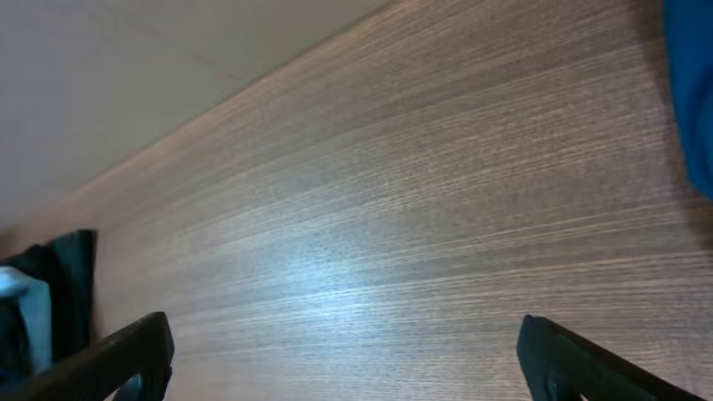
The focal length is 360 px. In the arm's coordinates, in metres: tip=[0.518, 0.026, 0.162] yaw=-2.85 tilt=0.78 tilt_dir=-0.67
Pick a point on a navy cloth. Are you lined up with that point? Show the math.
Navy cloth: pixel (689, 55)
Spot straight below the gripper: (481, 294)
Offset right in the picture ≈ 0.116 m
Offset up in the picture ≈ 0.127 m
Picture right, in the arm's axes = (cos(yaw), sin(yaw)) = (cos(-2.85), sin(-2.85)) = (-0.958, -0.287)
Picture up, in the arm's axes = (-sin(yaw), cos(yaw)) = (0.287, -0.958)
Move = offset right · picture right + offset up · picture up = 0.116 · (-0.958, -0.287) + 0.127 · (0.287, -0.958) = (-0.075, -0.155) m
Goal = tip + move = (0.518, 0.026) + (-0.075, -0.155) = (0.443, -0.129) m
Length of the move = √((-0.075)² + (-0.155)²) = 0.172 m
Lined up (within 0.02 m)? 0.172 ≥ 0.02, so no
